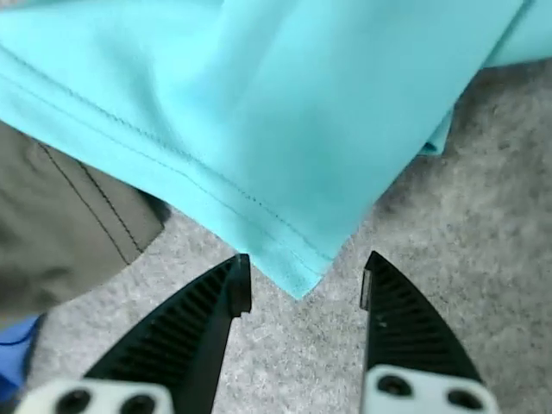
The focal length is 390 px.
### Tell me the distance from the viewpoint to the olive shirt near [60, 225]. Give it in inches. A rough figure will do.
About 6in

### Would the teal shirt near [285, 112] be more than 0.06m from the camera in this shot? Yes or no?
Yes

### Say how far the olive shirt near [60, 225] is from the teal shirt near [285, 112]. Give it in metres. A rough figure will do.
About 0.09m

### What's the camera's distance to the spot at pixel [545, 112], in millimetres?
About 130mm

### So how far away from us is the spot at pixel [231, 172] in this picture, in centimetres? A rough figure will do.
About 13cm

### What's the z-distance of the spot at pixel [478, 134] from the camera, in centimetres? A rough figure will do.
About 13cm

